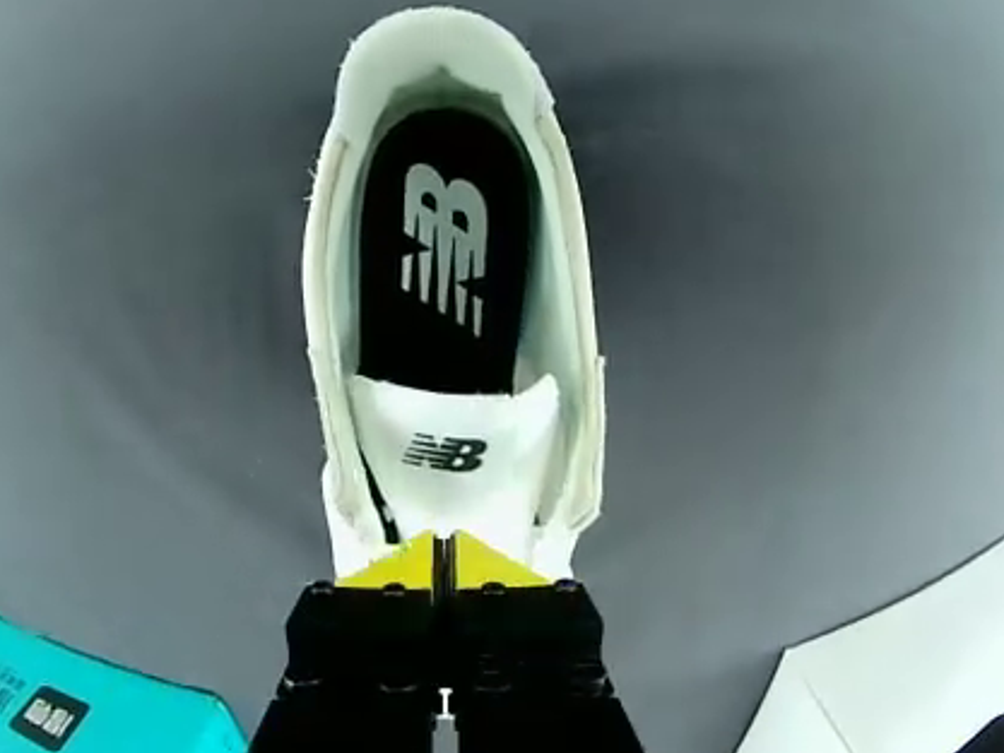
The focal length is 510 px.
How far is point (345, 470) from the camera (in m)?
0.134
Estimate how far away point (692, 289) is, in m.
0.212
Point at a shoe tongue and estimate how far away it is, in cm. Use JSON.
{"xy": [458, 460], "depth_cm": 12.6}
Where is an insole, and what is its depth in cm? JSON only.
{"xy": [446, 193], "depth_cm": 16.6}
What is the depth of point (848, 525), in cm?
23.1
